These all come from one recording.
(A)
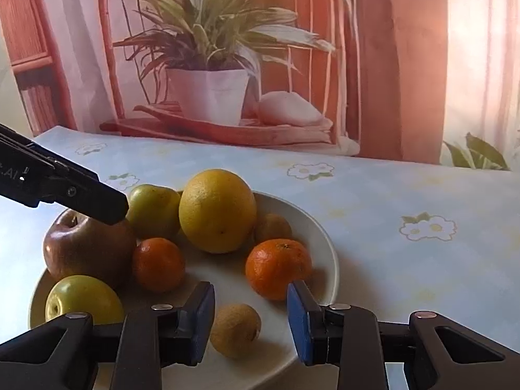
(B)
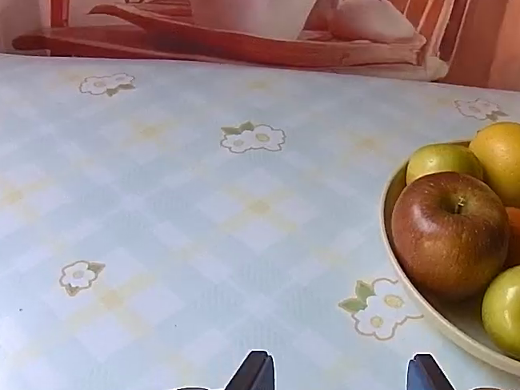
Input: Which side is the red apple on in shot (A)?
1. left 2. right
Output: 1
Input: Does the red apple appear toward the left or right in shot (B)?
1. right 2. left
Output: 1
